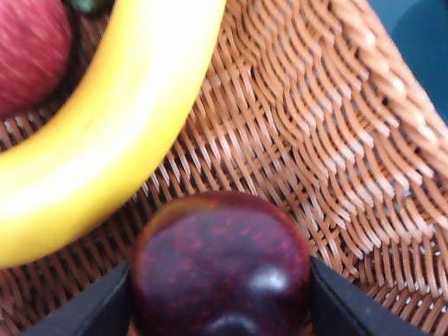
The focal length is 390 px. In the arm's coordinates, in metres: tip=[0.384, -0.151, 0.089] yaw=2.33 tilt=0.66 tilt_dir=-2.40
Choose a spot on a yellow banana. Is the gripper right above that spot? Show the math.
Yellow banana: at (14, 207)
Going straight down, the gripper lands at: (224, 270)
Offset right in the image: about -0.066 m
Offset up in the image: about 0.019 m
Image right, in the arm's axes = (cos(yaw), sin(yaw)) = (cos(2.33), sin(2.33)) = (-0.688, 0.725)
Image up, in the arm's axes = (-sin(yaw), cos(yaw)) = (-0.725, -0.688)
Move = offset right * image right + offset up * image up = -0.066 * (-0.688, 0.725) + 0.019 * (-0.725, -0.688) = (0.032, -0.061) m
New position = tip + move = (0.384, -0.151) + (0.032, -0.061) = (0.416, -0.212) m
Distance to move = sqrt(0.032^2 + (-0.061)^2) = 0.069 m
Lined up (within 0.02 m)? 0.069 >= 0.02, so no
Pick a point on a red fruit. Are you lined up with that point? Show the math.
Red fruit: at (219, 276)
Going straight down, the gripper lands at: (224, 270)
Offset right in the image: about -0.002 m
Offset up in the image: about -0.004 m
Image right, in the arm's axes = (cos(yaw), sin(yaw)) = (cos(2.33), sin(2.33)) = (-0.688, 0.725)
Image up, in the arm's axes = (-sin(yaw), cos(yaw)) = (-0.725, -0.688)
Move = offset right * image right + offset up * image up = -0.002 * (-0.688, 0.725) + (-0.004) * (-0.725, -0.688) = (0.004, 0.001) m
New position = tip + move = (0.384, -0.151) + (0.004, 0.001) = (0.388, -0.150) m
Distance to move = sqrt(0.004^2 + 0.001^2) = 0.004 m
Lined up (within 0.02 m)? 0.004 < 0.02, so yes
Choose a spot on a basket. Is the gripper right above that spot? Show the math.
Basket: at (312, 118)
Going straight down, the gripper lands at: (224, 270)
Offset right in the image: about 0.038 m
Offset up in the image: about 0.065 m
Image right, in the arm's axes = (cos(yaw), sin(yaw)) = (cos(2.33), sin(2.33)) = (-0.688, 0.725)
Image up, in the arm's axes = (-sin(yaw), cos(yaw)) = (-0.725, -0.688)
Move = offset right * image right + offset up * image up = 0.038 * (-0.688, 0.725) + 0.065 * (-0.725, -0.688) = (-0.073, -0.017) m
New position = tip + move = (0.384, -0.151) + (-0.073, -0.017) = (0.311, -0.168) m
Distance to move = sqrt((-0.073)^2 + (-0.017)^2) = 0.075 m
Lined up (within 0.02 m)? 0.075 >= 0.02, so no
